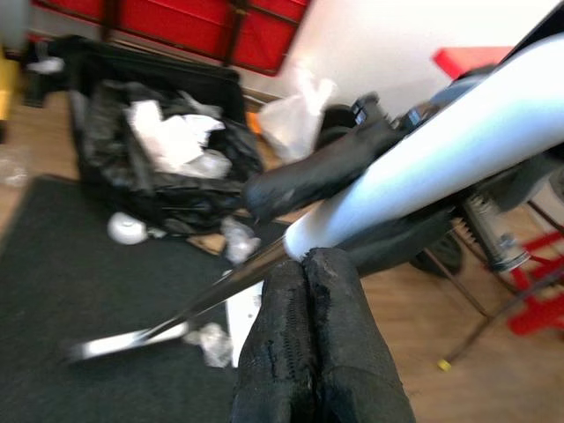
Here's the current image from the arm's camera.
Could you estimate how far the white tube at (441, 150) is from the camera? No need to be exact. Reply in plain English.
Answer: The distance between the lens and the white tube at (441, 150) is 133 mm.
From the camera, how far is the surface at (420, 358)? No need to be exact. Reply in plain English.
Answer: The surface at (420, 358) appears at a camera distance of 1025 mm.
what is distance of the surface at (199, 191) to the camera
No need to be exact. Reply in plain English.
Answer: In camera coordinates, the surface at (199, 191) has a depth of 879 mm.
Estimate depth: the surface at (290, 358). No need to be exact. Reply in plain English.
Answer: Measured from the camera, the surface at (290, 358) is 62 mm away.
